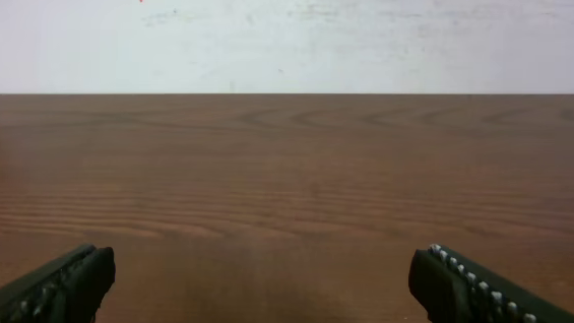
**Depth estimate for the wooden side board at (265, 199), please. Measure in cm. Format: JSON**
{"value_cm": 36.7}

